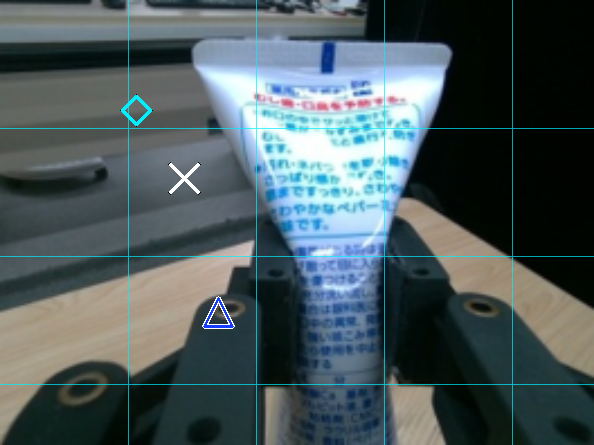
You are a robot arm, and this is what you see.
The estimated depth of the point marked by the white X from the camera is 1.89 m.
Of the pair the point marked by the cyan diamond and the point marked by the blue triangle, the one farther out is the point marked by the cyan diamond.
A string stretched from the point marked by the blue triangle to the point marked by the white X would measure 1.90 m.
